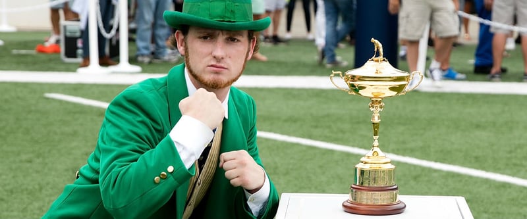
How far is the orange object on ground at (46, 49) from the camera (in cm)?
1291.8
